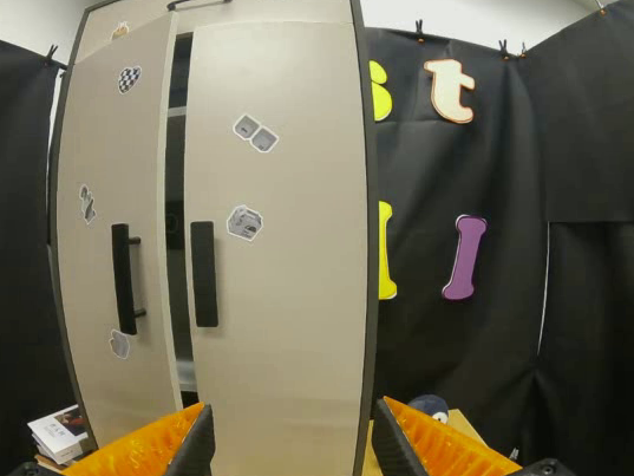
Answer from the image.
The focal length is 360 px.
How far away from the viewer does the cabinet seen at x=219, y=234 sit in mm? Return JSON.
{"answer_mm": 437}

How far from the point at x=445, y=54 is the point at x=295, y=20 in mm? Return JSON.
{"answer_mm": 830}

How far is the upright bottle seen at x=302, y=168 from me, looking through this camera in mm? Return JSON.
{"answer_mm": null}

